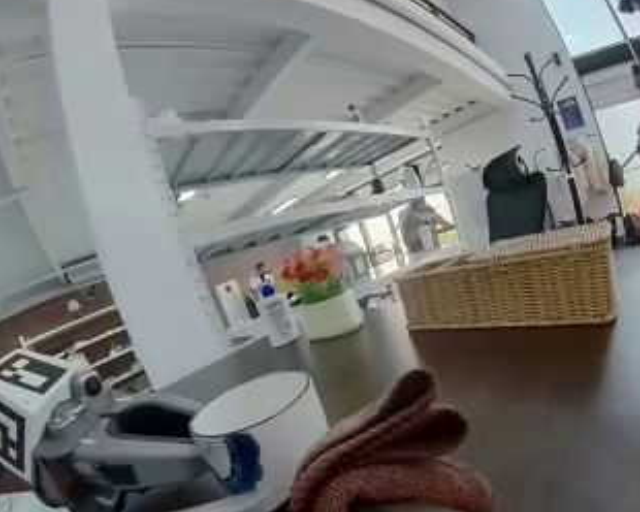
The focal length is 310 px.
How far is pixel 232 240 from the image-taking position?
4.197ft

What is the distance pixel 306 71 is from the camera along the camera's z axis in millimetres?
2769

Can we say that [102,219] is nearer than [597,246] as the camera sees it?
No

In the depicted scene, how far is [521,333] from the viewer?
0.332 m

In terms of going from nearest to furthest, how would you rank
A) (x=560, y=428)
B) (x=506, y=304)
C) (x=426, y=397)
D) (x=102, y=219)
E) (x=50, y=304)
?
(x=426, y=397), (x=560, y=428), (x=506, y=304), (x=102, y=219), (x=50, y=304)

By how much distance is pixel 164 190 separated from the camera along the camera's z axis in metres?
0.946

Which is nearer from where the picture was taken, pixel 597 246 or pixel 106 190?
pixel 597 246

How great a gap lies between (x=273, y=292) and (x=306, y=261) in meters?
0.143

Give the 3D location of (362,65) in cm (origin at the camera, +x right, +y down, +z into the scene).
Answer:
(39.2, -186.8, 293.7)

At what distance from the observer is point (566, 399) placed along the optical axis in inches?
7.31

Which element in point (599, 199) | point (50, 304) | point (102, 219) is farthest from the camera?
point (50, 304)

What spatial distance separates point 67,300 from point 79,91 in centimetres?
468.8

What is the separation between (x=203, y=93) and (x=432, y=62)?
80.03 inches

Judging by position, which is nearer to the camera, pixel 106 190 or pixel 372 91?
pixel 106 190

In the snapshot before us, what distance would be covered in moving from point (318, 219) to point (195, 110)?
194.6 centimetres

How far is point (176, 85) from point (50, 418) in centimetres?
276.9

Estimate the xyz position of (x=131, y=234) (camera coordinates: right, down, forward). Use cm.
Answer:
(-53.9, -8.3, 83.8)

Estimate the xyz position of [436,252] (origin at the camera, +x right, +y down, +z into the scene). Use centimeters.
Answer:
(84.2, -4.4, 220.8)

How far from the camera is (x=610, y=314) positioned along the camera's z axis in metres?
0.272

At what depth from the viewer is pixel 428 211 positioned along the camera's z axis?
2.460 meters

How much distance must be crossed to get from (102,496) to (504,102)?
531.0cm

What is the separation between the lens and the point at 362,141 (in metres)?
2.024

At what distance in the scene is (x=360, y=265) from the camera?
1696 millimetres
